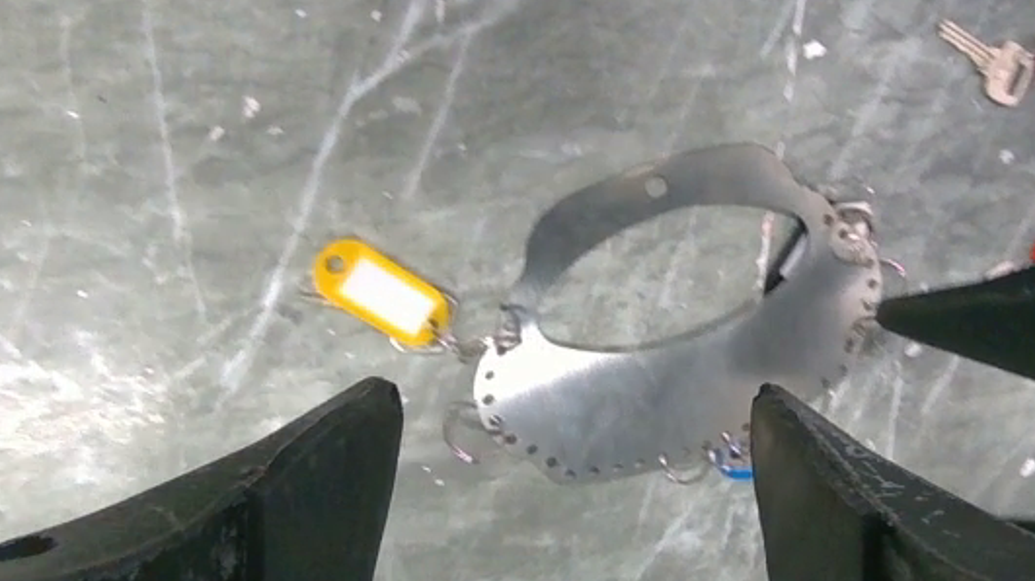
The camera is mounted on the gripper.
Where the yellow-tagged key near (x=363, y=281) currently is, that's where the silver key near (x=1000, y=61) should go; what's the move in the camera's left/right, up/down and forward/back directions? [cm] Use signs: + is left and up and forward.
25.1, -9.5, -7.3
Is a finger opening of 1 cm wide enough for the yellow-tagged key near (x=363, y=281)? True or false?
False.
